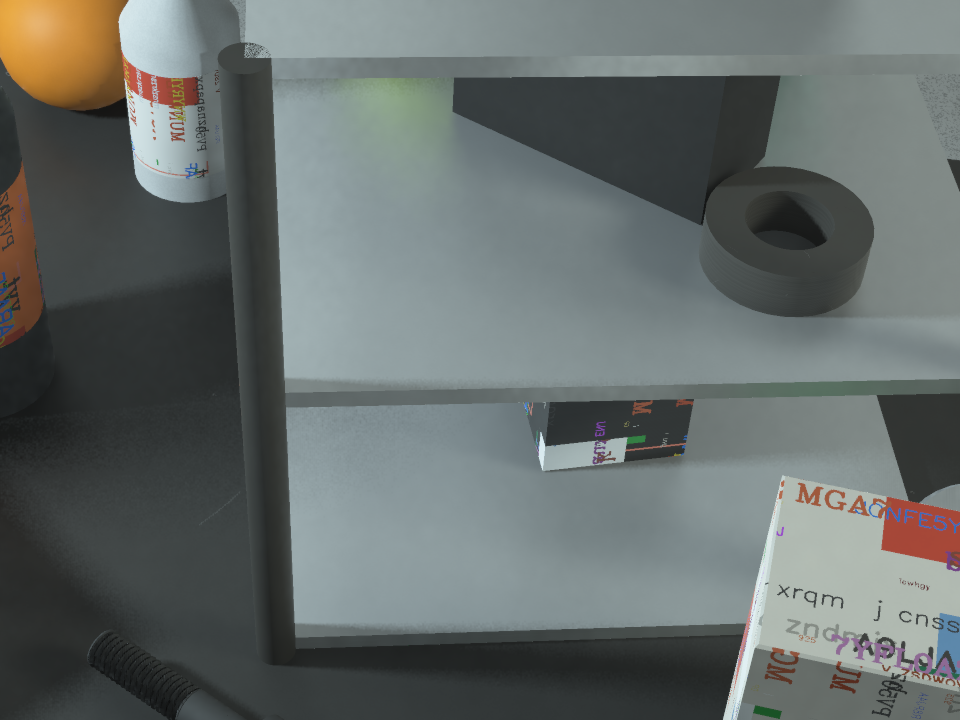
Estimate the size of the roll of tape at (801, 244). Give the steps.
Physical size ≈ 5.8 cm
Opposite edges: (702, 227), (868, 256)
Size in pixels = √((868 - 702)² + (256 - 227)²) = 169 px
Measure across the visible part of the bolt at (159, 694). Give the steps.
Physical size ≈ 1.5 cm
Opposite edges: (151, 707), (175, 672)
Size in pixels = √((175 - 151)² + (707 - 672)²) = 42 px
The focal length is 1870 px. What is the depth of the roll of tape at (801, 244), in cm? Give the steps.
Distance = focal length × physical size / size in pixels = 1870 × 5.8 / 169 = 64.2 cm
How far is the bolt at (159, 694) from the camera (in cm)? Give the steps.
Distance = focal length × physical size / size in pixels = 1870 × 1.5 / 42 = 66.8 cm
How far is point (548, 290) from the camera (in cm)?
66.0
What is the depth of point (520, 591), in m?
0.74
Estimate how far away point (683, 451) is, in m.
0.79
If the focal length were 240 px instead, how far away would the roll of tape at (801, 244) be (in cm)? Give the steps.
Distance = focal length × physical size / size in pixels = 240 × 5.8 / 169 = 8.2 cm
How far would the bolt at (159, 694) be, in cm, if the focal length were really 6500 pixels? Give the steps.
Distance = focal length × physical size / size in pixels = 6500 × 1.5 / 42 = 232.1 cm
